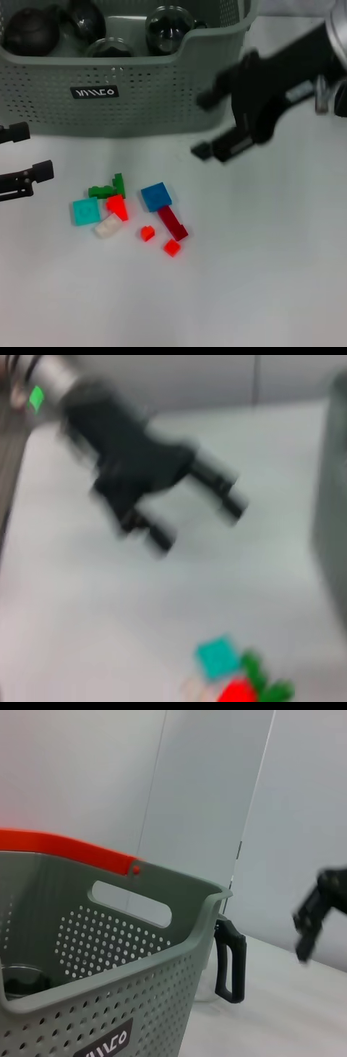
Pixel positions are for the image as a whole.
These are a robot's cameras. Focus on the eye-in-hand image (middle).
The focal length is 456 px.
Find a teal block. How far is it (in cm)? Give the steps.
Location: (217, 657)
Opposite edges: (201, 667), (235, 649)
Apparent size = √((235 - 201)² + (667 - 649)²) = 38 px
Real size ≈ 3.3 cm
Depth = focal length × real size / apparent size = 456 × 3.3 / 38 = 39.6 cm
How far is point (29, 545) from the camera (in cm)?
49.8
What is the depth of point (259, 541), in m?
0.492
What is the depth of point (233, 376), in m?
0.729
